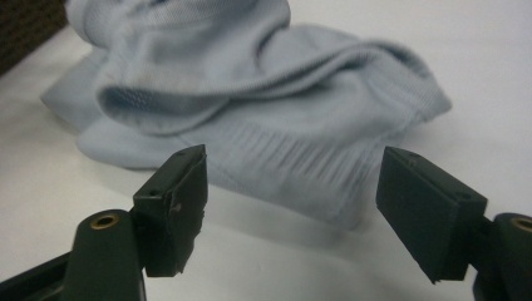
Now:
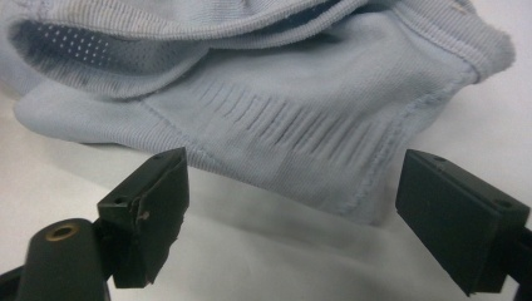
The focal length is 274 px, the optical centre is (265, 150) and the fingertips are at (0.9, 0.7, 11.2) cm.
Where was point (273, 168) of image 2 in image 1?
[277, 186]
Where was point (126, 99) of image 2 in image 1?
[167, 135]
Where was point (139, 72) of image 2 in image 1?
[178, 115]
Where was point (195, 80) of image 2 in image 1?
[218, 121]
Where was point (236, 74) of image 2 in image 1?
[249, 116]
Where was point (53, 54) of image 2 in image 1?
[120, 104]
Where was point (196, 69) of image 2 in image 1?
[219, 112]
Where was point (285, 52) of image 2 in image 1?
[286, 98]
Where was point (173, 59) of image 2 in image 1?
[203, 105]
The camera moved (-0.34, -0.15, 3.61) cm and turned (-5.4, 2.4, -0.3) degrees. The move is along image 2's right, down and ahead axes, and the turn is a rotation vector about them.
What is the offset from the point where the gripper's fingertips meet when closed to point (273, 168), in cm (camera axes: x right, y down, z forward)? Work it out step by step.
Match in image 1: (277, 186)
Lens distortion: small
With the camera's turn undone = (277, 186) rotated by (5.4, -2.4, 0.3) degrees = (265, 160)
Shift in x = 265 - 273 = -8 px, too small to triangulate
Depth ~ 11.2 cm
Right of the camera = (x - centre x) * depth / focal length = (273 - 265) * 11.2 / 274 = 0.3 cm
Down from the camera = (y - centre y) * depth / focal length = (168 - 150) * 11.2 / 274 = 0.7 cm
Offset = (right, down, depth) - fingertips = (0.3, 0.7, 11.2) - (0.9, 0.7, 11.2) = (-0.6, 0.0, 0.0) cm
Between the fingers? yes
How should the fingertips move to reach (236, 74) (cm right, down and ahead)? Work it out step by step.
Match in image 1: (249, 116)
Lens distortion: small
With the camera's turn undone = (249, 116) rotated by (5.4, -2.4, 0.3) degrees = (237, 89)
Shift in y = 89 - 74 = 15 px
Pixels from centre = 89 - 150 = -61 px
Depth = (focal length * move down - pixels from centre * move ahead) / shift = (274 * (-0.15) - (-61) * 3.61) / 15 = (-41.1 - (-220.21)) / 15 = 179.11 / 15 = 11.9 cm
Right of the camera = (x - centre x) * depth / focal length = (236 - 265) * 11.9 / 274 = -1.3 cm
Down from the camera = (y - centre y) * depth / focal length = (74 - 150) * 11.9 / 274 = -3.3 cm
Offset = (right, down, depth) - fingertips = (-1.3, -3.3, 11.9) - (0.9, 0.7, 11.2) = (-2.2, -4.0, 0.7) cm
Between the fingers? no
